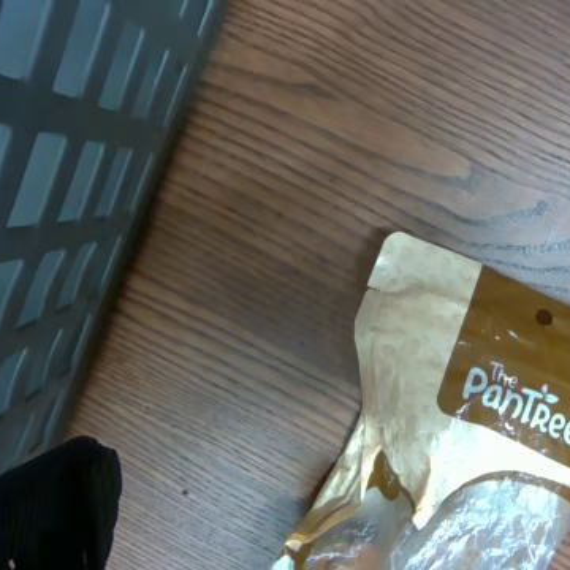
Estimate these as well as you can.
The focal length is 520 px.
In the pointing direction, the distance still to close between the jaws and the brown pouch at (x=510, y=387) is 9.9 centimeters.
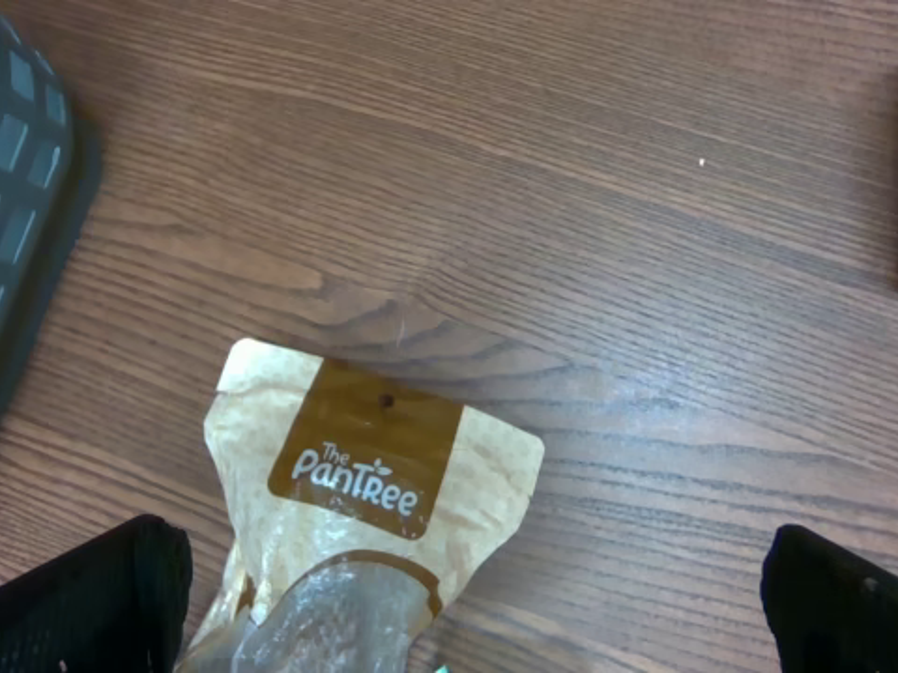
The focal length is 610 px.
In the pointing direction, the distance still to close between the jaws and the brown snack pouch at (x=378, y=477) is 13.0 centimeters.
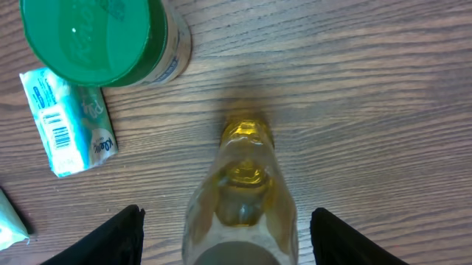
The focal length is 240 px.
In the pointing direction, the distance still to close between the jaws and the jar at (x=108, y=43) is 5.1 centimeters.
